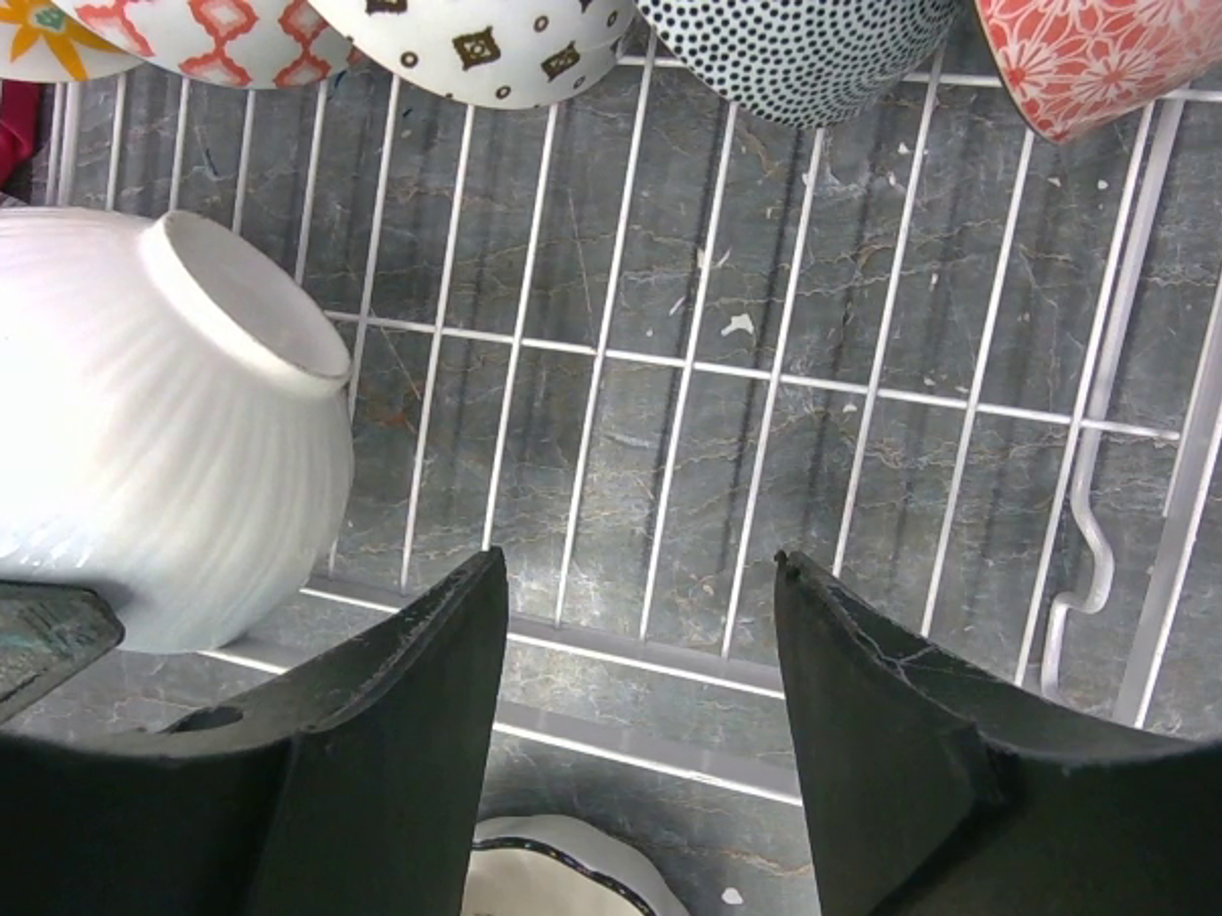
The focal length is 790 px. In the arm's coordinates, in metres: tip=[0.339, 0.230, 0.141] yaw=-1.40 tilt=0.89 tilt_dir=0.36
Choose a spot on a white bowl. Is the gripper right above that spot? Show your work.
White bowl: at (177, 436)
Going straight down, the gripper lands at: (727, 530)
Offset right in the image ≈ -0.094 m
Offset up in the image ≈ 0.027 m
Image right, in the arm's axes = (cos(yaw), sin(yaw)) = (cos(-1.40), sin(-1.40)) = (0.170, -0.985)
Image up, in the arm's axes = (-sin(yaw), cos(yaw)) = (0.985, 0.170)
Move = offset right × image right + offset up × image up = -0.094 × (0.170, -0.985) + 0.027 × (0.985, 0.170) = (0.011, 0.097) m
New position = tip + move = (0.339, 0.230) + (0.011, 0.097) = (0.350, 0.327) m
Distance to move = √(0.011² + 0.097²) = 0.098 m
Lined up (within 0.02 m)? 0.098 ≥ 0.02, so no
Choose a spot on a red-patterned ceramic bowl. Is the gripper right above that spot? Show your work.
Red-patterned ceramic bowl: at (1079, 61)
Going straight down, the gripper lands at: (727, 530)
Offset right in the image ≈ 0.081 m
Offset up in the image ≈ 0.097 m
Image right, in the arm's axes = (cos(yaw), sin(yaw)) = (cos(-1.40), sin(-1.40)) = (0.170, -0.985)
Image up, in the arm's axes = (-sin(yaw), cos(yaw)) = (0.985, 0.170)
Move = offset right × image right + offset up × image up = 0.081 × (0.170, -0.985) + 0.097 × (0.985, 0.170) = (0.109, -0.063) m
New position = tip + move = (0.339, 0.230) + (0.109, -0.063) = (0.448, 0.167) m
Distance to move = √(0.109² + (-0.063)²) = 0.126 m
Lined up (within 0.02 m)? 0.126 ≥ 0.02, so no
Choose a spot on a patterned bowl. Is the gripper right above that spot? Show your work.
Patterned bowl: at (217, 41)
Going straight down, the gripper lands at: (727, 530)
Offset right in the image ≈ -0.120 m
Offset up in the image ≈ 0.132 m
Image right, in the arm's axes = (cos(yaw), sin(yaw)) = (cos(-1.40), sin(-1.40)) = (0.170, -0.985)
Image up, in the arm's axes = (-sin(yaw), cos(yaw)) = (0.985, 0.170)
Move = offset right × image right + offset up × image up = -0.120 × (0.170, -0.985) + 0.132 × (0.985, 0.170) = (0.110, 0.141) m
New position = tip + move = (0.339, 0.230) + (0.110, 0.141) = (0.449, 0.371) m
Distance to move = √(0.110² + 0.141²) = 0.179 m
Lined up (within 0.02 m)? 0.179 ≥ 0.02, so no
